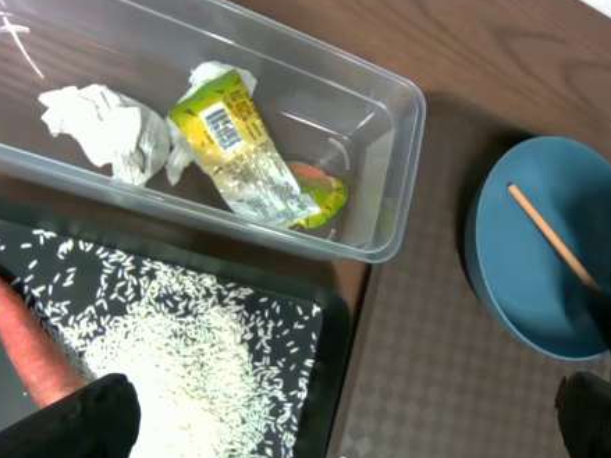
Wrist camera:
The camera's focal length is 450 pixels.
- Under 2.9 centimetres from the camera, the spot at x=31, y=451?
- no
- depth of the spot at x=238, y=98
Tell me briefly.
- The spot at x=238, y=98 sits about 31.9 centimetres away.
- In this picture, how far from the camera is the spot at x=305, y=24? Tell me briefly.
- The depth is 41.4 centimetres.
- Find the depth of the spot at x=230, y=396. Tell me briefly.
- Somewhere near 33.9 centimetres.
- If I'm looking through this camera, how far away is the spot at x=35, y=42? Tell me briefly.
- Maybe 35.2 centimetres.
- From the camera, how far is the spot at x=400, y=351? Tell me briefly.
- It's about 38.0 centimetres away.
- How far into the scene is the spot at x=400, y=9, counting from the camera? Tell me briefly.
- The depth is 44.5 centimetres.
